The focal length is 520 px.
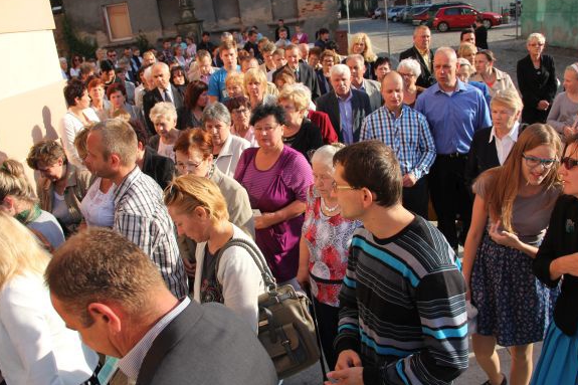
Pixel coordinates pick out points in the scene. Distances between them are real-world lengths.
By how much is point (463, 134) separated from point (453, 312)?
3.40 meters

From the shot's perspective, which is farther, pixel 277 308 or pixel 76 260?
pixel 277 308

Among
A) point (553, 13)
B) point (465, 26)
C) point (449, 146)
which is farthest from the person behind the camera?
point (465, 26)

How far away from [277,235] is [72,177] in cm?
191

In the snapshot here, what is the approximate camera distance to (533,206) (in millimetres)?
2901

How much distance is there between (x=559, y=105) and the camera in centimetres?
550

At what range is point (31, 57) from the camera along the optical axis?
19.7 feet

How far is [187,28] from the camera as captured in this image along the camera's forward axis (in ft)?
88.5

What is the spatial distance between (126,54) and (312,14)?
14.7 meters

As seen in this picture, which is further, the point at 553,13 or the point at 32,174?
the point at 553,13

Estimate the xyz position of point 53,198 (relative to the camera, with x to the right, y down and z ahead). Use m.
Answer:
(-1.98, 0.05, 4.41)

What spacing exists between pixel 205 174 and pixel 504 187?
204 centimetres

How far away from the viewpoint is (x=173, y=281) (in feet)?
10.3

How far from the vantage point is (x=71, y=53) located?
30.0 meters

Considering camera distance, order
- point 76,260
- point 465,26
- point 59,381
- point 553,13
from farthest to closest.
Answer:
point 465,26 → point 553,13 → point 59,381 → point 76,260

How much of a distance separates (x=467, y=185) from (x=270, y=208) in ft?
5.92

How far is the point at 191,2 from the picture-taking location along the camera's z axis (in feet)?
89.2

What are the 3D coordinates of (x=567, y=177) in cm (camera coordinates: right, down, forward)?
(122, -7, 225)

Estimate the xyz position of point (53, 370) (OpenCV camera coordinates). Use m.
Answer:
(-1.07, 0.81, 2.37)

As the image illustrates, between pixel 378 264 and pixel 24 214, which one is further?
pixel 24 214

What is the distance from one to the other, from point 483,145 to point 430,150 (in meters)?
0.62

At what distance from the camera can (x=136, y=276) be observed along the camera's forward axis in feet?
5.28

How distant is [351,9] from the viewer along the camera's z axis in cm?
6743
